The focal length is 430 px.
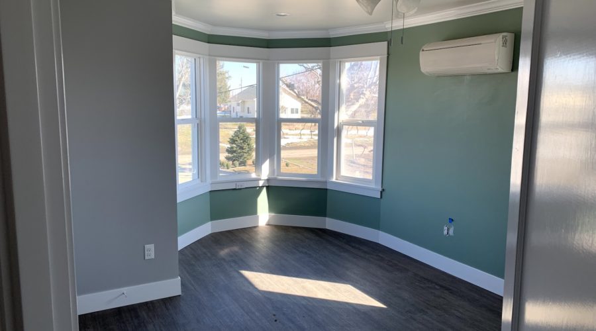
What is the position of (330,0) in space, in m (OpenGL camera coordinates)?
(0.27, 1.37, -3.55)

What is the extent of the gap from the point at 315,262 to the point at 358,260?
1.46ft

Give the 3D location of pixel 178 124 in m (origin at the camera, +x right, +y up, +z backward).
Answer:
(-1.24, 0.43, -4.45)

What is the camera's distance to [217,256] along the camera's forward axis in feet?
14.4

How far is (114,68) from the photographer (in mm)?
3018

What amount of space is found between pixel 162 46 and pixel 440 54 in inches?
91.4

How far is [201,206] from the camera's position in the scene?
4.91 meters

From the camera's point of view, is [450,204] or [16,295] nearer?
[16,295]

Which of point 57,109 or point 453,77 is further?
point 453,77

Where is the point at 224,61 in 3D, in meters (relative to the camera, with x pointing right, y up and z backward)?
(-0.86, 1.21, -5.02)

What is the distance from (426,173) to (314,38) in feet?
6.81

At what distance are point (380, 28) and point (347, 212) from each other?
2.14 m

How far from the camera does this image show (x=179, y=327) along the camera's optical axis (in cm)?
302

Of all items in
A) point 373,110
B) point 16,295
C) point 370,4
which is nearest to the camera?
point 16,295

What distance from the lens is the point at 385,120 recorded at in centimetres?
464

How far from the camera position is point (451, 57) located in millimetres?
3639

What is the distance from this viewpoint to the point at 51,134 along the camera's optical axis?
0.54 m

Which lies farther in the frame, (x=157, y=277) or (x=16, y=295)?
(x=157, y=277)

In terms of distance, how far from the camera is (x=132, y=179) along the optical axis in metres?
3.18

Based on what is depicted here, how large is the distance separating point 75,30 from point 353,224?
351cm

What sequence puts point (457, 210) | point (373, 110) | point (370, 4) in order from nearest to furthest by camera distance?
point (370, 4) < point (457, 210) < point (373, 110)

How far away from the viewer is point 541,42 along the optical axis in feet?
2.32

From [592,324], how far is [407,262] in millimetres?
3979
